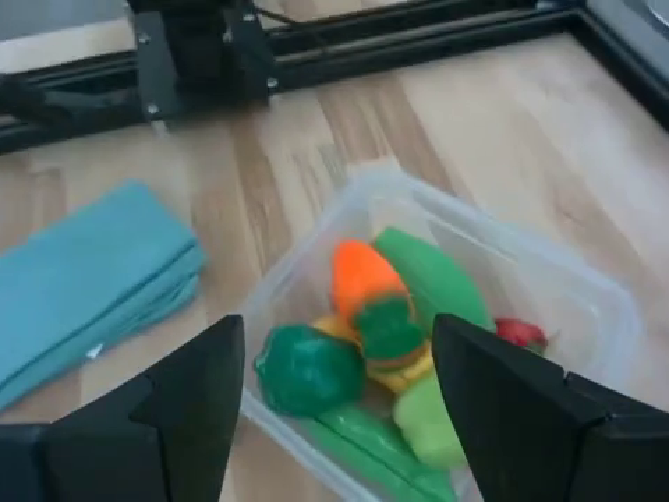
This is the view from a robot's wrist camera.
Pixel column 588, row 50 is farther from the camera than pixel column 554, row 414 by 0.397 metres.
Along the camera's viewing axis, pixel column 258, row 155 is 0.387 metres out.
Taking depth into account, pixel column 588, row 50 and pixel column 594, row 324 are 0.332 metres apart.
Measured point to point, pixel column 258, row 155 and pixel column 279, row 481 are 0.254 metres apart.
